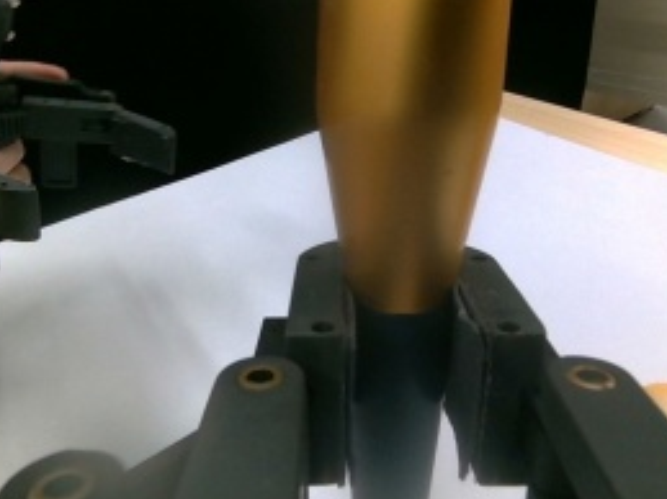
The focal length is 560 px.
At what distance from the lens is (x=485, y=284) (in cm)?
9.2

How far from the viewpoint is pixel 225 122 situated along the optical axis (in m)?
1.20

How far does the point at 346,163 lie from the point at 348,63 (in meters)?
0.01

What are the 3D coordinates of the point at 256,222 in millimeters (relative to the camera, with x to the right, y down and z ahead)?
(-61, -21, 442)

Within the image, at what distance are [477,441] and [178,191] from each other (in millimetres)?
474

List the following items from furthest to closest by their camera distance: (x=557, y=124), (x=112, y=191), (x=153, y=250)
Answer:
(x=112, y=191) > (x=557, y=124) > (x=153, y=250)

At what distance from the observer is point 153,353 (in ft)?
1.08

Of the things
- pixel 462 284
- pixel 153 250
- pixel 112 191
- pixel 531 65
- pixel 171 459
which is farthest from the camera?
pixel 531 65

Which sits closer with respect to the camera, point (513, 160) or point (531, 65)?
point (513, 160)

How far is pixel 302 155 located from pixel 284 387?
1.572 feet

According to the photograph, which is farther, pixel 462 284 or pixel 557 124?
pixel 557 124

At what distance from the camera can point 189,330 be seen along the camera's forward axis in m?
0.34

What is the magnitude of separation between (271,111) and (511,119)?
2.518 ft

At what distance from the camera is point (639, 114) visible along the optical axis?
1.84 m

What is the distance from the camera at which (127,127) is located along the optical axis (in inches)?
11.72

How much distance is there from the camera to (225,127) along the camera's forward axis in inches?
47.49

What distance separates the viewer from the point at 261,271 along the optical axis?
38.3cm

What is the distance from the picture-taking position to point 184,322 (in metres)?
0.35

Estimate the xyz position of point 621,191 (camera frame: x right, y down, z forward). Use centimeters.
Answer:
(20.2, -4.1, 38.7)

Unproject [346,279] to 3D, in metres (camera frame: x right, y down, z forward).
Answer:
(0.002, 0.005, 0.092)

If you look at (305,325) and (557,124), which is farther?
(557,124)

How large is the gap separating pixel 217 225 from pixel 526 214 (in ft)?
0.77

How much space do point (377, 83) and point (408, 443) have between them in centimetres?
6.2
